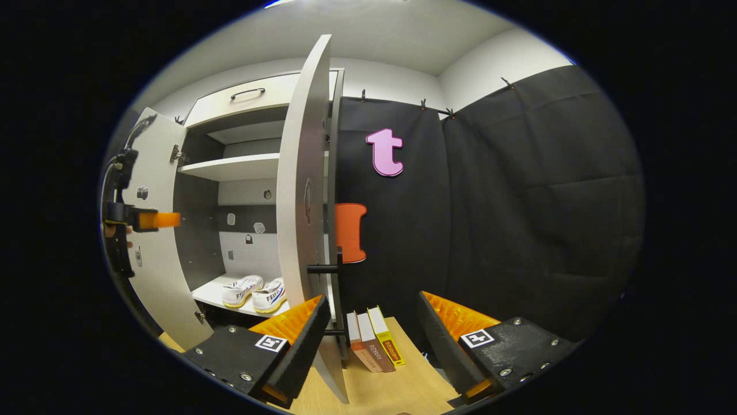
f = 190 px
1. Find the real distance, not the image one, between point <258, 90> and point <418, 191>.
831 millimetres.
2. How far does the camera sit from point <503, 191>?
623 millimetres.
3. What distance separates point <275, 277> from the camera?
644 millimetres.
